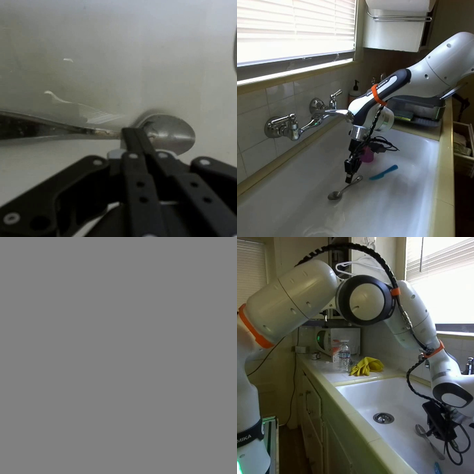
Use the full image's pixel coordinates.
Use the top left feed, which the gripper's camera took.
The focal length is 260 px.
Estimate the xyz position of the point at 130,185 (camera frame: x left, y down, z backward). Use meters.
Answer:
(-0.004, 0.025, -0.098)

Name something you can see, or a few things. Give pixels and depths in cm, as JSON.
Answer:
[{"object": "metal spoon", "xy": [10, 127], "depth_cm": 15.2}]

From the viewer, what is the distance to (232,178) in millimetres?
115

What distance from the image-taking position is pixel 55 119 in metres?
0.17

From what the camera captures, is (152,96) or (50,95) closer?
(50,95)

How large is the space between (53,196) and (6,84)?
3.33 inches

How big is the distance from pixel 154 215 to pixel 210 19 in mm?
234

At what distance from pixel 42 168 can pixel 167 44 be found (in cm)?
15.0

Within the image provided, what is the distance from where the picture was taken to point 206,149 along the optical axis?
12.58 inches

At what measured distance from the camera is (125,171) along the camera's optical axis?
111 mm

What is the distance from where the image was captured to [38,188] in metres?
0.10

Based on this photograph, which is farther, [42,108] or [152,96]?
[152,96]

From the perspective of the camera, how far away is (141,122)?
0.23m

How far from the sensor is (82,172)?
110mm

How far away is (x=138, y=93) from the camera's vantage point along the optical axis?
22.3 cm

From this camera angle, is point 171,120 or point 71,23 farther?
point 171,120

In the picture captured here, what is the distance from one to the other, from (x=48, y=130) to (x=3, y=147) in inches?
1.26

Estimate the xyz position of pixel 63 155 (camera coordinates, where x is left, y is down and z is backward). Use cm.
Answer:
(4.1, 2.8, -18.7)
